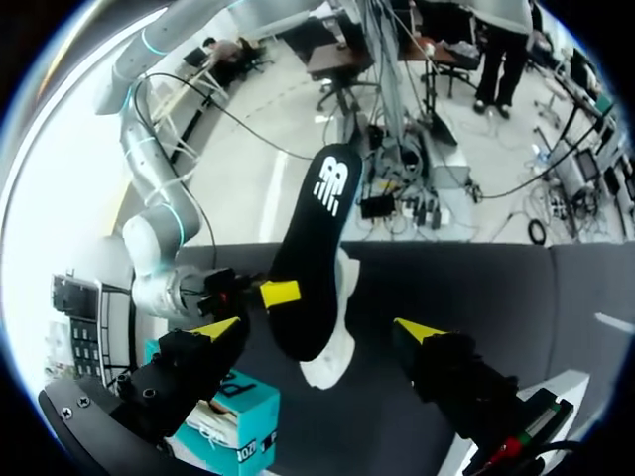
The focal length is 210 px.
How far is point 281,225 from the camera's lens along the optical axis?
150.0cm

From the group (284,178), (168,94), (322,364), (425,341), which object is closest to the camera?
(425,341)

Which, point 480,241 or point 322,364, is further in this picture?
point 480,241

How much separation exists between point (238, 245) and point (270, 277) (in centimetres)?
39.0

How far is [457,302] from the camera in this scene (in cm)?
34.4

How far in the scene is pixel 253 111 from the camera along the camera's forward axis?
222.4 cm

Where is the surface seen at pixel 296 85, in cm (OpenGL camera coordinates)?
(-28.6, 201.9, -212.1)

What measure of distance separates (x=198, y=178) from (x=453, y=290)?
8.599ft

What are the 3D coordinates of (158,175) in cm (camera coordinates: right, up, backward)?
(-31.9, 13.6, -31.1)

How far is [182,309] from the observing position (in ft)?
0.830

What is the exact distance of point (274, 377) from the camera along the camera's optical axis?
0.423 meters

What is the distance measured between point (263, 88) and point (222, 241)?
7.841 feet

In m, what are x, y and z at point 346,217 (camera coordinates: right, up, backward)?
(0.027, 0.025, -0.202)

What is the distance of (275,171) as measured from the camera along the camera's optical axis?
1.707 meters

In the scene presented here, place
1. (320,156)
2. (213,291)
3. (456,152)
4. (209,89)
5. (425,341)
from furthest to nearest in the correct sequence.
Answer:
(209,89) → (456,152) → (213,291) → (320,156) → (425,341)

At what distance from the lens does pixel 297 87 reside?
2097 millimetres

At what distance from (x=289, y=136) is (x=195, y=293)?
74.84 inches

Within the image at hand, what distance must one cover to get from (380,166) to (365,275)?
0.888m

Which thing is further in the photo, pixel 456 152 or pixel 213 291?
pixel 456 152

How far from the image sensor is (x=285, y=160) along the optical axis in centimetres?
170.7

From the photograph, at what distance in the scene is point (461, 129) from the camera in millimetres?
1210

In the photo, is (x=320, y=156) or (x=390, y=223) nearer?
(x=320, y=156)

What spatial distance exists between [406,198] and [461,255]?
2.587ft
